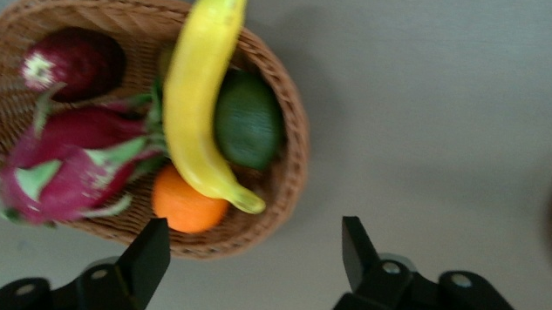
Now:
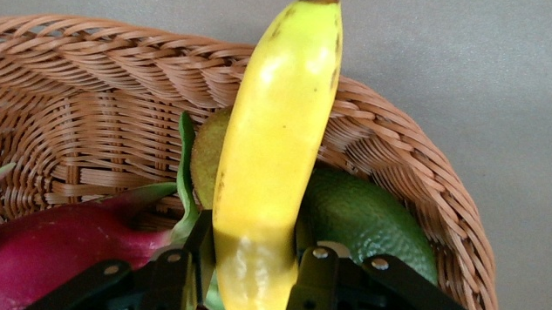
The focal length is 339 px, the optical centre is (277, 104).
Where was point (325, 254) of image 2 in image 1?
on the gripper
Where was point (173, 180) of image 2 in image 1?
[150, 92]
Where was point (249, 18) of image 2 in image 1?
out of view
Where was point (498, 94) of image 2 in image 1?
[339, 28]
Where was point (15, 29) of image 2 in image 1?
out of view
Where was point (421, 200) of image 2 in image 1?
[270, 84]
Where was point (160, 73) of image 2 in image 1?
[130, 19]
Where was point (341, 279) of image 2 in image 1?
on the gripper
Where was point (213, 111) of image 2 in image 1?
[167, 44]
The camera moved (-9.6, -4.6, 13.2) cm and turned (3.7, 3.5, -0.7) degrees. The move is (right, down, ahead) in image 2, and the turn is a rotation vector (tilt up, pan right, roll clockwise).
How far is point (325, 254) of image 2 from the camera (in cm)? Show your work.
In image 1: it moves with the camera, so can't triangulate
Depth ≈ 11.5 cm
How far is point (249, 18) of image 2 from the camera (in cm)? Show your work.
In image 1: out of view, so can't triangulate
Depth ≈ 21.9 cm
